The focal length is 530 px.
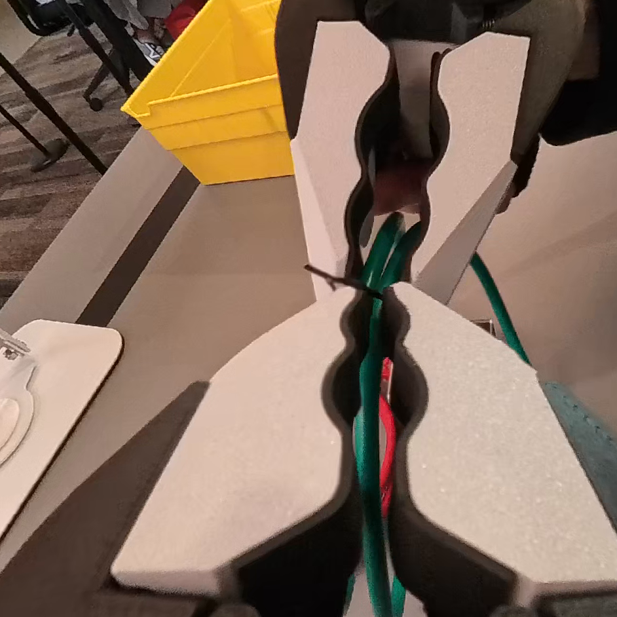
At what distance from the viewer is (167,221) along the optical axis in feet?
1.88

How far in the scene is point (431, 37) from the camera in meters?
0.18

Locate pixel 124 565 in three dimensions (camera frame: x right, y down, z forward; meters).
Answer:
(-0.022, 0.032, 0.067)

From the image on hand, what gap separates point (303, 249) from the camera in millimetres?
441

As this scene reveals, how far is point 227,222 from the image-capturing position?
1.700ft

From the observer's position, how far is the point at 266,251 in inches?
18.29

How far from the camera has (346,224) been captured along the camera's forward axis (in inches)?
5.92

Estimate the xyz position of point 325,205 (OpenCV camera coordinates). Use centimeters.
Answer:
(0.7, -2.9, 15.4)

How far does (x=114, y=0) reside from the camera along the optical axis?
2.54m

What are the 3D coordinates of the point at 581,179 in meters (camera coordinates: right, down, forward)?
(0.191, -0.089, 0.346)

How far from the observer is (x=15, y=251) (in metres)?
2.57

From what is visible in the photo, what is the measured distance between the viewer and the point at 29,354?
509 millimetres
